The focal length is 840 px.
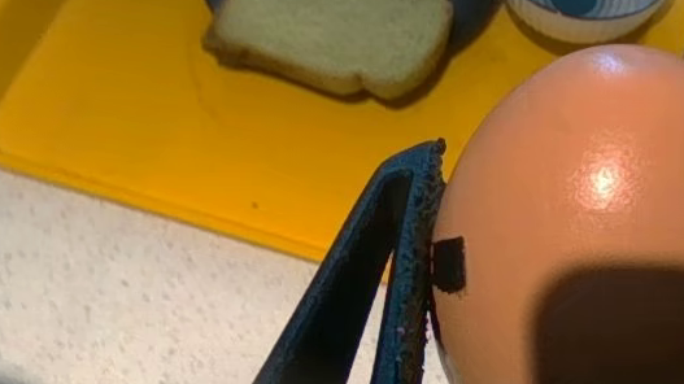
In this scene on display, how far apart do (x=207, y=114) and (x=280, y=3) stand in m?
0.082

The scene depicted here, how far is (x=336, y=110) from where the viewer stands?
529 millimetres

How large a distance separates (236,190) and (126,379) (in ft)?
0.399

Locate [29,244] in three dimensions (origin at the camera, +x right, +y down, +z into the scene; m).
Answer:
(-0.172, 0.030, 0.516)

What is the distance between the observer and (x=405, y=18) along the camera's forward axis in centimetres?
51.1

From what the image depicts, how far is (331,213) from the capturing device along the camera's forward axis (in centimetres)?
49.8

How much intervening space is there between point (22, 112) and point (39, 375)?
0.168 m

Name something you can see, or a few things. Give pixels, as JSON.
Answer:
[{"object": "egg", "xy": [604, 260]}]

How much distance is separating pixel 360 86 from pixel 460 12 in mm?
80

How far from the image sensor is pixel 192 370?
1.540 ft

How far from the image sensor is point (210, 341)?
0.475 metres

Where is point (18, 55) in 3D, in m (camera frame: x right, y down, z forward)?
(-0.195, -0.084, 0.570)

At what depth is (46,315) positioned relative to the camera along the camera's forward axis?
1.622 ft

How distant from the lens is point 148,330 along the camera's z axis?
1.586 ft

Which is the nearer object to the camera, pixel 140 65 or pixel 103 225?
pixel 103 225

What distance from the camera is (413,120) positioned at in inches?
20.37
